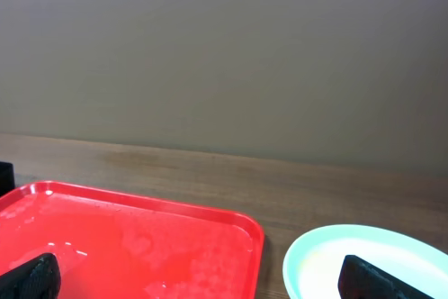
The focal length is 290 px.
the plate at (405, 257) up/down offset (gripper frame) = down 17.3 cm
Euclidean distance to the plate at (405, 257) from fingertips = 35.4 cm
